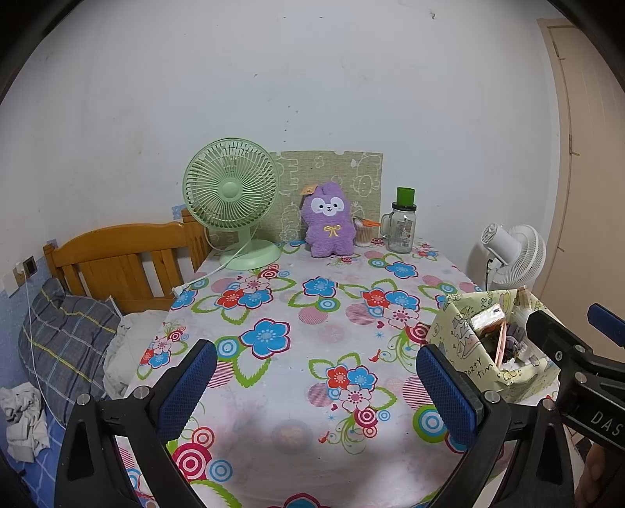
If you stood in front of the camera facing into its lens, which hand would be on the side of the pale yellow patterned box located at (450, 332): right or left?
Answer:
Left.
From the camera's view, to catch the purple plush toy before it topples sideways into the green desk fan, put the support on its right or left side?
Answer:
Left.
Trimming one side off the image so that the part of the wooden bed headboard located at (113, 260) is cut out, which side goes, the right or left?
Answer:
Left.
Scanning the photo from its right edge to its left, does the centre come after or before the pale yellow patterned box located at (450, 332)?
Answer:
After.
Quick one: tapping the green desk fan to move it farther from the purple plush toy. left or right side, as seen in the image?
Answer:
Right.
